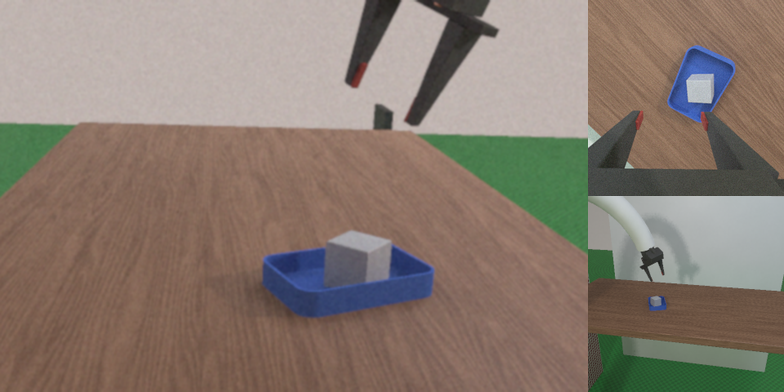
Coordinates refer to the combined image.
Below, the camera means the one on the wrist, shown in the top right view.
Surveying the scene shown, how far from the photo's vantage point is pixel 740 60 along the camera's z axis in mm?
214

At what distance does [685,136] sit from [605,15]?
0.833ft

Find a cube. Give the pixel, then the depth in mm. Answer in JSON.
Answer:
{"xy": [700, 88], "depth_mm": 208}

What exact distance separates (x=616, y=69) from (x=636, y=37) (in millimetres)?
77

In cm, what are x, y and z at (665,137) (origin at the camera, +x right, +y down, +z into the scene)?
(-4.2, 8.1, 31.3)

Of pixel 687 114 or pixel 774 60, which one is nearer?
pixel 774 60

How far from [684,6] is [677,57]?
2.70 inches

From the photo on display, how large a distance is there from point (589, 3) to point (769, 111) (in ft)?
1.09

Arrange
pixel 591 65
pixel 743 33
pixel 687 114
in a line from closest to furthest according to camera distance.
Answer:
1. pixel 743 33
2. pixel 687 114
3. pixel 591 65

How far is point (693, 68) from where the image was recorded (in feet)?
0.77

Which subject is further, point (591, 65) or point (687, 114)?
point (591, 65)

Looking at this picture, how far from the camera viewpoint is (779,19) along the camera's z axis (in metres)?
0.18

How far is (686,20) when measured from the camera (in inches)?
8.31

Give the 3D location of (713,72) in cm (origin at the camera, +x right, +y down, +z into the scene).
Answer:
(4.0, -3.7, 22.8)

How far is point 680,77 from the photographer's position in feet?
0.81

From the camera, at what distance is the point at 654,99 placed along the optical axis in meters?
0.28

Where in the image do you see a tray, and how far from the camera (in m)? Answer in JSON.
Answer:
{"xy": [700, 66], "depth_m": 0.229}

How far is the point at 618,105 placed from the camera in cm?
31.5

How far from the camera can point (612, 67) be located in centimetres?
27.9
